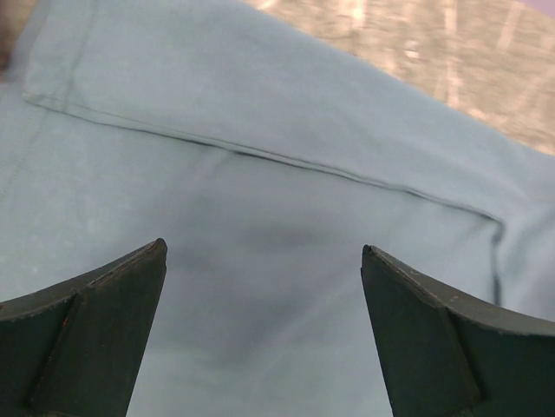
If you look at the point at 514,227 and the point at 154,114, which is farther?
the point at 514,227

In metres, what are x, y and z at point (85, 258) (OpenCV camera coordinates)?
(-0.120, 0.030, 0.212)

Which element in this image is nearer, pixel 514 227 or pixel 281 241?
pixel 281 241

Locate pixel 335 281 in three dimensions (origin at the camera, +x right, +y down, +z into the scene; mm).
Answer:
(47, 57, 272)

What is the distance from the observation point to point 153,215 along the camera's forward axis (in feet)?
0.742

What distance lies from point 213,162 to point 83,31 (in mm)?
114

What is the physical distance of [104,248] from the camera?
8.50 inches

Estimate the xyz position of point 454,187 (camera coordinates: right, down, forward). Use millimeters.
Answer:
(166, -22, 314)

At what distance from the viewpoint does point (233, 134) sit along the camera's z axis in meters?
0.245

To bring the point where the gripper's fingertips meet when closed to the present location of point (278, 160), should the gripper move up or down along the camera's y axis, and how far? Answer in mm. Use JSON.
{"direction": "up", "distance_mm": 55}

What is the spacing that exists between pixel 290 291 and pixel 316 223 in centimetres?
5.6

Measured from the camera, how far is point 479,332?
63 mm

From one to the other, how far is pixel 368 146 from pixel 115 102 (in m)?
0.192

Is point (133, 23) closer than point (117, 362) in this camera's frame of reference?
No

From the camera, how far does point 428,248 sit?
0.304 m

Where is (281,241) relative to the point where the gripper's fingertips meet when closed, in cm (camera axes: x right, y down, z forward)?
(1.0, 0.5, 10.7)

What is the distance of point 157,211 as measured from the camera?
0.745ft

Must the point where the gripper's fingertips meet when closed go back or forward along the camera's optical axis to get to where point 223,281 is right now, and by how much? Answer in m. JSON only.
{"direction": "forward", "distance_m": 0.092}

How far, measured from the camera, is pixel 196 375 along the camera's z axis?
0.235 m

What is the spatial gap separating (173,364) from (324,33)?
0.895 ft

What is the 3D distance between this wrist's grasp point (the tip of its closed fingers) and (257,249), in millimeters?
102

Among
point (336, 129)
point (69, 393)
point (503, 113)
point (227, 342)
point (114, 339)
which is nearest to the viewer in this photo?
point (69, 393)

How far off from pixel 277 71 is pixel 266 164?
0.072m

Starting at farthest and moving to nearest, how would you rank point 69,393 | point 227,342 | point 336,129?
point 336,129 → point 227,342 → point 69,393

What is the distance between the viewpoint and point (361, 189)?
0.280 m

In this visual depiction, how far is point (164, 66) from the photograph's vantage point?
22.9cm

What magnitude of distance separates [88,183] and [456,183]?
305 millimetres
